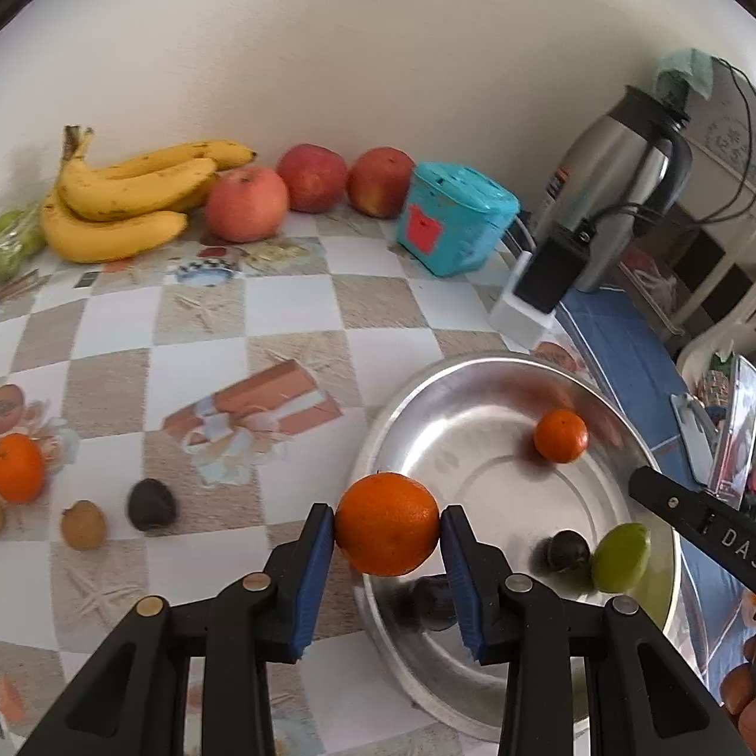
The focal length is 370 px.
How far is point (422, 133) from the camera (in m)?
0.34
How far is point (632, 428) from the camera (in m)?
0.22
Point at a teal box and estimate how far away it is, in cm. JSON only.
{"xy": [453, 217], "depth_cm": 25.3}
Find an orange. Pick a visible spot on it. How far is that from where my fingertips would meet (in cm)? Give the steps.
Where the fingertips would meet: at (381, 512), depth ≈ 13.1 cm
Orange: at (388, 517), depth ≈ 10.8 cm
Ahead = object depth − fingertip depth = 10.8 − 13.1 = -2.3 cm
Right of the fingertips ≈ 0.2 cm
Down from the fingertips ≈ -0.4 cm
Distance = √(ahead² + right² + down²) = √((-2.3)² + 0.2² + (-0.4)²) = 2.3 cm
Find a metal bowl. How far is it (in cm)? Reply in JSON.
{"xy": [457, 429], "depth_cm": 22.3}
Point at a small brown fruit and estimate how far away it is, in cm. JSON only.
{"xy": [85, 523], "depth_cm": 12.5}
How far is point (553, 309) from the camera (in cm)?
26.2
